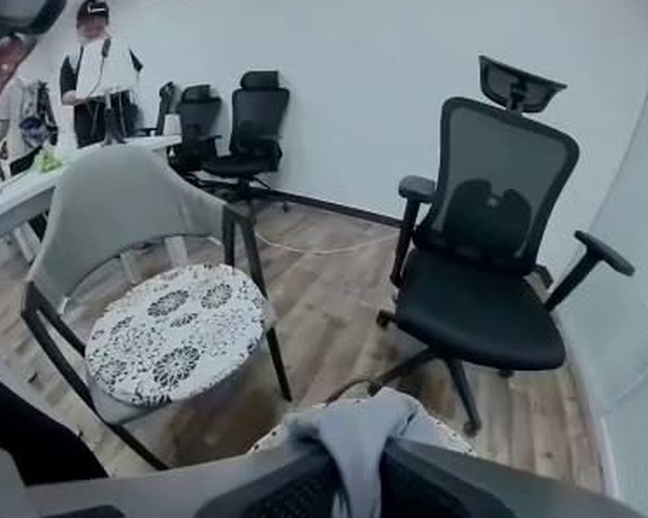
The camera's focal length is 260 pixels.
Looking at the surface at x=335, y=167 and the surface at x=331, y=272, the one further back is the surface at x=335, y=167.
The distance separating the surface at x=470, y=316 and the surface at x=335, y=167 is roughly 6 feet.
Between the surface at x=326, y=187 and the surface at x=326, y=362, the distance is 6 feet.
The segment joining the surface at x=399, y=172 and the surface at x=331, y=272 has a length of 3 feet.
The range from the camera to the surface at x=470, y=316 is 2 feet.
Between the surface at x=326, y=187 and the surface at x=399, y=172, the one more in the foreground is the surface at x=399, y=172.
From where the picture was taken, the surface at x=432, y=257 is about 3 feet away.
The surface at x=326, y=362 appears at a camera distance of 3 feet.
